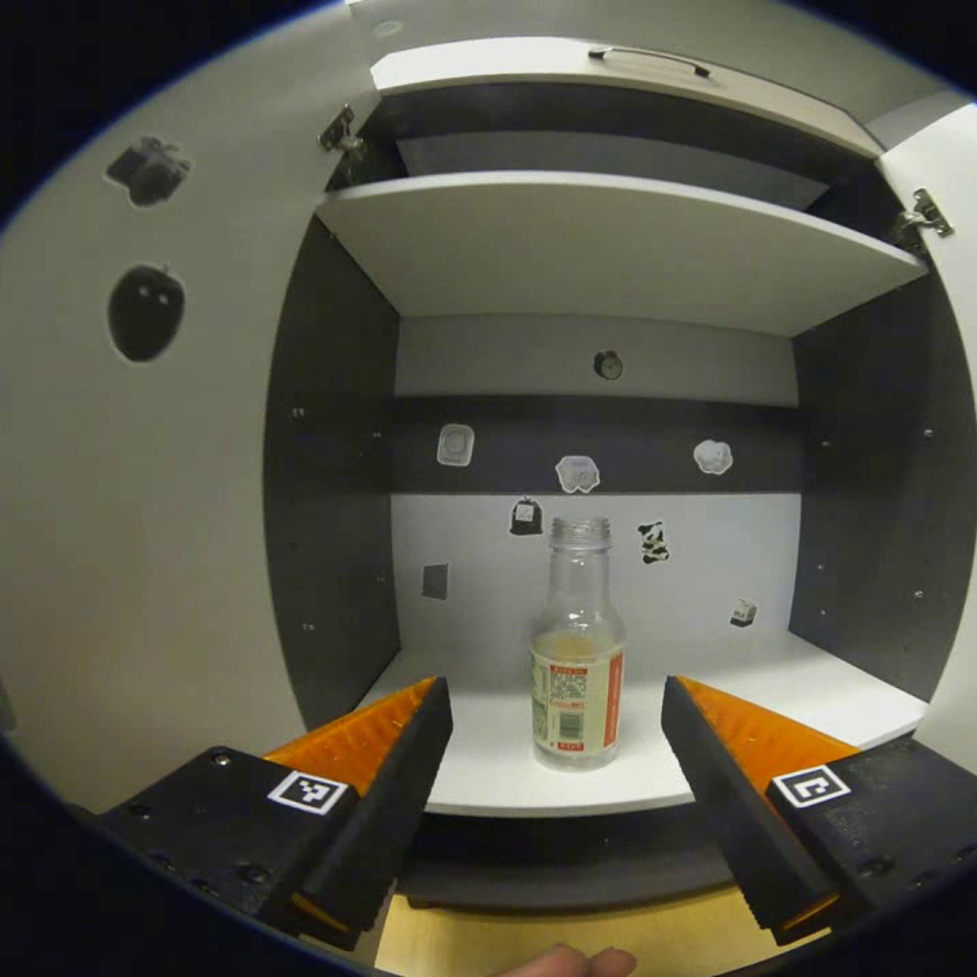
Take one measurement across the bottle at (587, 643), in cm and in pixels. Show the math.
Real span: about 5.6 cm
Opposite edges: (532, 643), (623, 643)
Span in the image = 623 - 532 = 91 px
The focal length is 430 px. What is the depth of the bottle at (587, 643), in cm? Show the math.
Depth = focal length * real span / span in the image = 430 * 5.6 / 91 = 26.5 cm
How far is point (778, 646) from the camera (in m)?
0.435
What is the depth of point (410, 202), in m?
0.219
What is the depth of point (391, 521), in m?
0.448
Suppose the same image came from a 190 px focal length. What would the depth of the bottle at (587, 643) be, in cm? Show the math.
Depth = focal length * real span / span in the image = 190 * 5.6 / 91 = 11.7 cm
